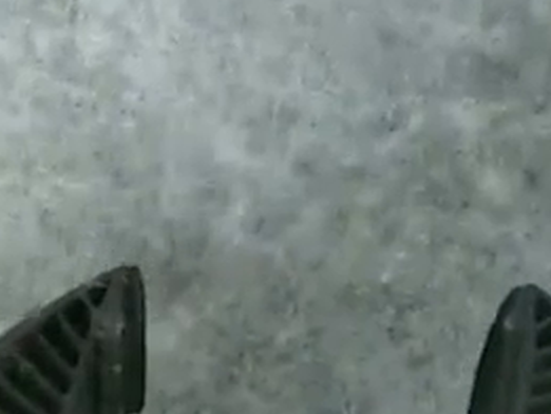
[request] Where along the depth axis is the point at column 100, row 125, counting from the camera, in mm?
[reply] 137mm
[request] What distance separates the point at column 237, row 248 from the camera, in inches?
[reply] 5.6in
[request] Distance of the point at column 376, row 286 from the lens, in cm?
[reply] 14.8cm
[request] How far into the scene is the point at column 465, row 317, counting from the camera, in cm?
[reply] 15.2cm
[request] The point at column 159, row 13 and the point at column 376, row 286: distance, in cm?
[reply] 5.3cm
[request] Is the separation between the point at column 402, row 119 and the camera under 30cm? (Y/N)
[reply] Y
